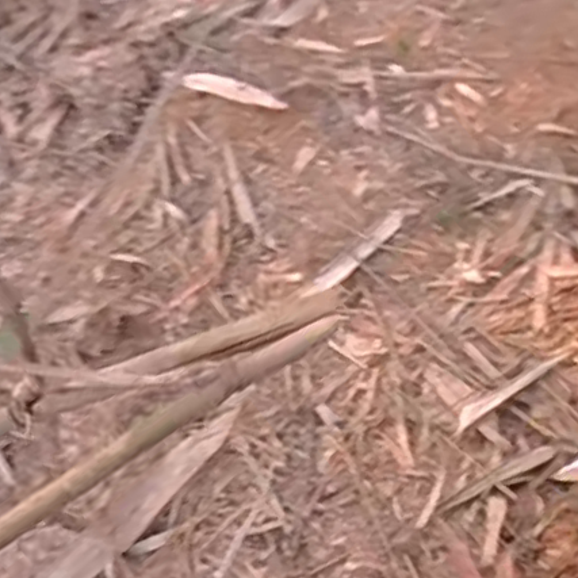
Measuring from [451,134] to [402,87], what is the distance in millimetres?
105

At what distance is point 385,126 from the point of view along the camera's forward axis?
1.038 metres

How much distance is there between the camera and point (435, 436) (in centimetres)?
80.2

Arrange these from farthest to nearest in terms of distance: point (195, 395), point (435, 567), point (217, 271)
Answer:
1. point (217, 271)
2. point (435, 567)
3. point (195, 395)

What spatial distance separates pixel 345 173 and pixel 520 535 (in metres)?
0.477

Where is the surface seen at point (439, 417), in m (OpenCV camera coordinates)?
(0.152, 0.130, 0.809)

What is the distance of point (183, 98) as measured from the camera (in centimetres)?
114.2

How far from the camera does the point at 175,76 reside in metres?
1.164

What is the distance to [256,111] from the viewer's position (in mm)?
1079

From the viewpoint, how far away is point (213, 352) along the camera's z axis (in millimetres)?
613

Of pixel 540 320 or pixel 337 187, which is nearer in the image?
pixel 540 320

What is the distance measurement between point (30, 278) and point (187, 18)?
0.455m

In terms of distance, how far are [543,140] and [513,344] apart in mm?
286

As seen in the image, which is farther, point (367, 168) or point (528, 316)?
point (367, 168)

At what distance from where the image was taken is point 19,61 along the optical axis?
132.2 centimetres

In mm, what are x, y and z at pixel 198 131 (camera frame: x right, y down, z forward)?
(-120, -207, 1080)

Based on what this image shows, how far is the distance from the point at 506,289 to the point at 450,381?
0.124 m

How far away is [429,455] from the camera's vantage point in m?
0.794

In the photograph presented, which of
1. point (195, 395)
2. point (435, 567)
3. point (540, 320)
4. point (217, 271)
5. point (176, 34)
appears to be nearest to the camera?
point (195, 395)

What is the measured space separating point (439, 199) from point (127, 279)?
1.249 ft

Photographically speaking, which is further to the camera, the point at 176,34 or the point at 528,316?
the point at 176,34

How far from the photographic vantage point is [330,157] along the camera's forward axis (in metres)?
1.018

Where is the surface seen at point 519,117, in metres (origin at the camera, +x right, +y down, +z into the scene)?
(0.284, -0.211, 1.010)
